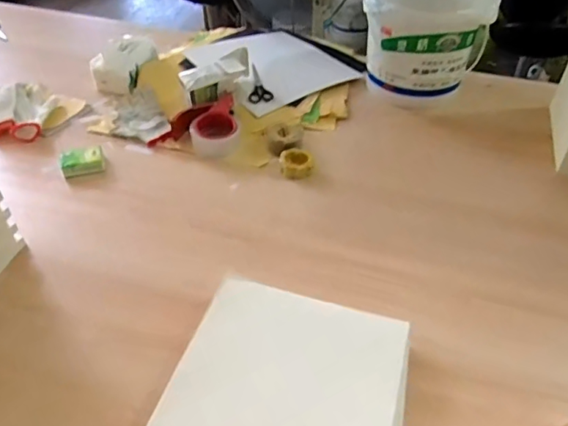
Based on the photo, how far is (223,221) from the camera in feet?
2.806

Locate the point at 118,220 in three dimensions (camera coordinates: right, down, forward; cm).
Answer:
(-26.9, 1.2, 84.4)

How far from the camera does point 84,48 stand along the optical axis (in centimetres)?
169.2

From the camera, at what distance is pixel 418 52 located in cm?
106.1

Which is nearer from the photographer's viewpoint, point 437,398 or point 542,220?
point 437,398

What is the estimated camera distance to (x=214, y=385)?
595 mm

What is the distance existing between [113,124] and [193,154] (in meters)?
0.200

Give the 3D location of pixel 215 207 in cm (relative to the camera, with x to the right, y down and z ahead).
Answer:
(-11.6, -1.0, 87.8)

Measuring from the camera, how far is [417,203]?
916mm

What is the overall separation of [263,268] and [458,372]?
313mm

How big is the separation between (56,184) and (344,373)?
2.053ft

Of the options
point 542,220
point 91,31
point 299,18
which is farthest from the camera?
point 91,31

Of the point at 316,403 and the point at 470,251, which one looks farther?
the point at 470,251

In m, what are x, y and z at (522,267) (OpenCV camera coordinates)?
(0.368, 0.084, 0.806)

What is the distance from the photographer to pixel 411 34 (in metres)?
1.036

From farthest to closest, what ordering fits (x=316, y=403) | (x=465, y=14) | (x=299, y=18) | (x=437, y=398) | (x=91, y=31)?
(x=91, y=31)
(x=299, y=18)
(x=465, y=14)
(x=437, y=398)
(x=316, y=403)

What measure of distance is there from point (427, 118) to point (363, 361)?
654mm

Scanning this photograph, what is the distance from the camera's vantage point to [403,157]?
3.307ft

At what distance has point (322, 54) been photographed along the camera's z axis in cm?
128.0

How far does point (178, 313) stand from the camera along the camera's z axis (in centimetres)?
72.4

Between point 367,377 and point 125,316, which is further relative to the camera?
point 125,316

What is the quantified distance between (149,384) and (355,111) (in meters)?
0.719

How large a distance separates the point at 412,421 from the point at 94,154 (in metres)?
0.702
